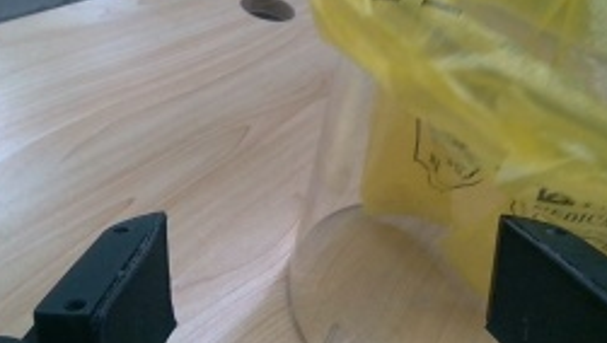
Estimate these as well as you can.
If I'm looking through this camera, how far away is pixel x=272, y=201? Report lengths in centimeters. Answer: I'd estimate 29.6 centimetres.
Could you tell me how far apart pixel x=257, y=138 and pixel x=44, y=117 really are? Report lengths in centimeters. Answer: Around 12.6 centimetres, point to point.
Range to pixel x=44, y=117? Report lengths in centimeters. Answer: Looks like 30.3 centimetres.
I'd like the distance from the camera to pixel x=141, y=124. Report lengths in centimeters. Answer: Close to 31.8 centimetres.
